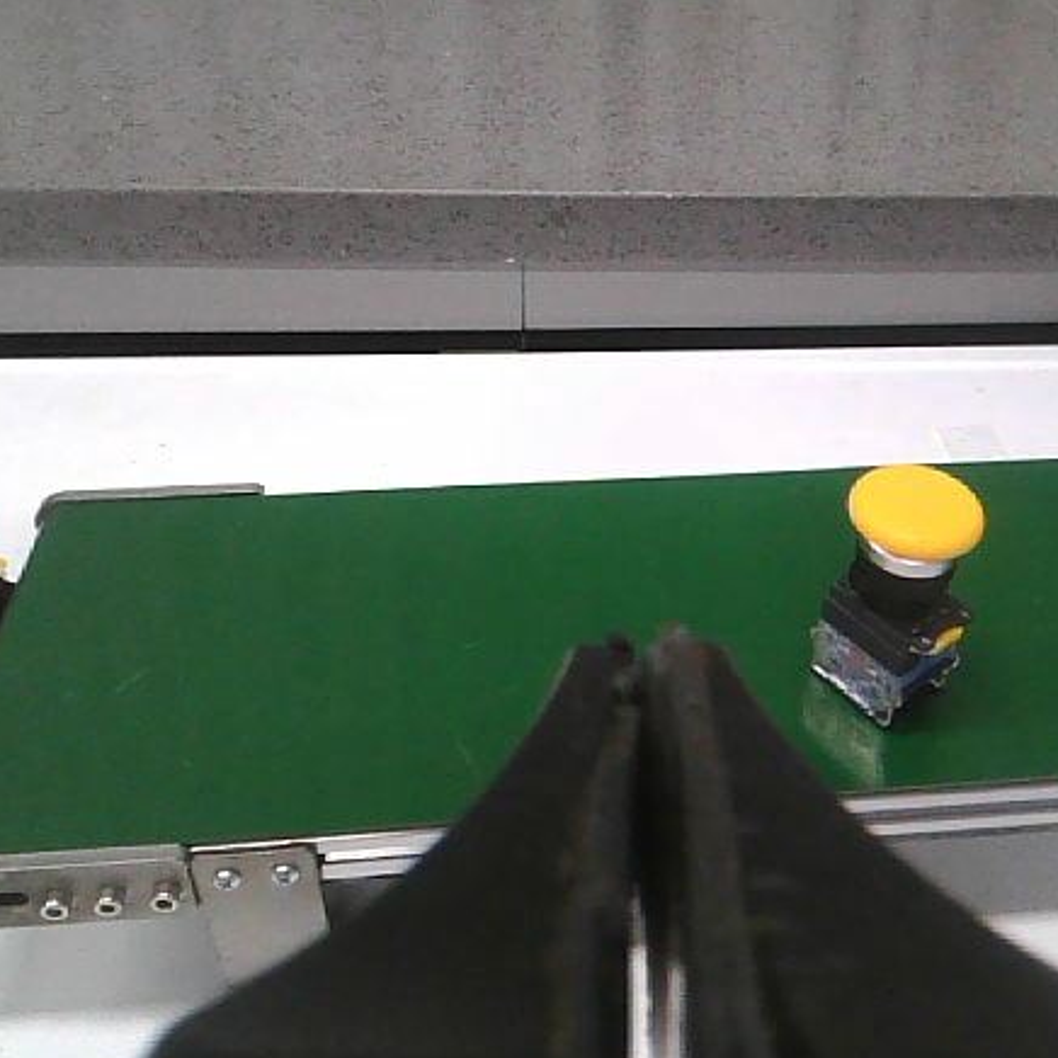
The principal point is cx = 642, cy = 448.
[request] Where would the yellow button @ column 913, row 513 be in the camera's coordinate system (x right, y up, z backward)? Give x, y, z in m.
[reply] 0.077, -0.018, -0.337
